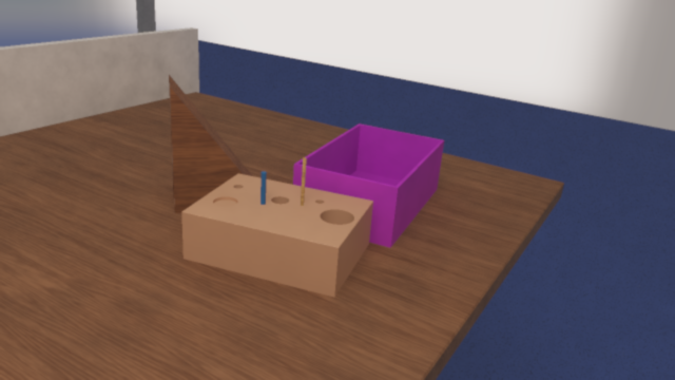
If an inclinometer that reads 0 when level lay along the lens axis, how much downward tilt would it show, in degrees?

23

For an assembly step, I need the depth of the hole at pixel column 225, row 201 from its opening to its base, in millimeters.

4

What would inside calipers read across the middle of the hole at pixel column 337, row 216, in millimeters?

41

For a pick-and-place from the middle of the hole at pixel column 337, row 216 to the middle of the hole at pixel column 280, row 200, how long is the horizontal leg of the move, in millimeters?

79

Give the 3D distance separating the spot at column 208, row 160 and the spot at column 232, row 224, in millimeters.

163

